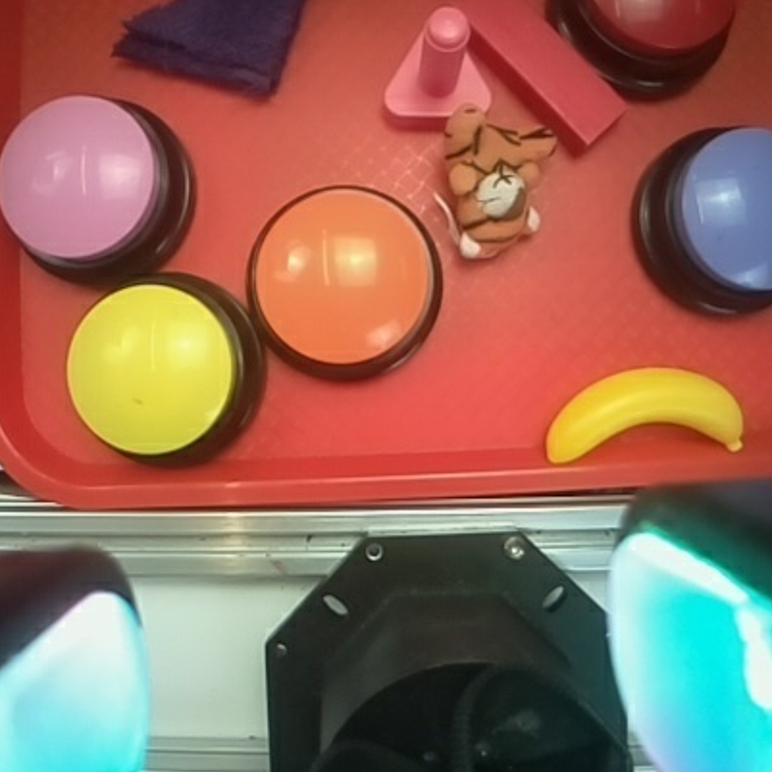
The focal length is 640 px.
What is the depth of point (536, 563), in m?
0.27
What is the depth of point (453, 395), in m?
0.29
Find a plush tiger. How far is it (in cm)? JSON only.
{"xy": [493, 178], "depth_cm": 26.4}
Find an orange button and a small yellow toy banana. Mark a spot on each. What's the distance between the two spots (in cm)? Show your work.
Orange button: pixel (345, 278), depth ≈ 26.0 cm
Small yellow toy banana: pixel (645, 414), depth ≈ 27.1 cm
Difference in the image plane ≈ 14.0 cm
Depth difference = 27.1 - 26.0 = 1.1 cm
Total distance = √(difference in the image plane² + depth difference²) = √(14.0² + 1.1²) = 14.0 cm
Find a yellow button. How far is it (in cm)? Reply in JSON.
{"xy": [153, 370], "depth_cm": 25.6}
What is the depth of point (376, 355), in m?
0.27
